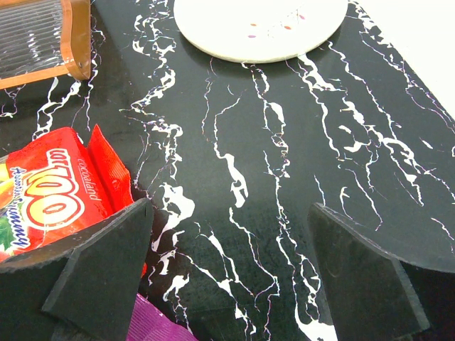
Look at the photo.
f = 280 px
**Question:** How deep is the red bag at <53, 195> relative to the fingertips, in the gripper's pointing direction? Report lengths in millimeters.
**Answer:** About 15 mm along the axis.

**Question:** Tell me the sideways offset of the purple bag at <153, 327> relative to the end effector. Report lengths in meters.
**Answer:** 0.045 m left, approximately.

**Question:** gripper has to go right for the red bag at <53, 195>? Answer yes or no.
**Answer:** No

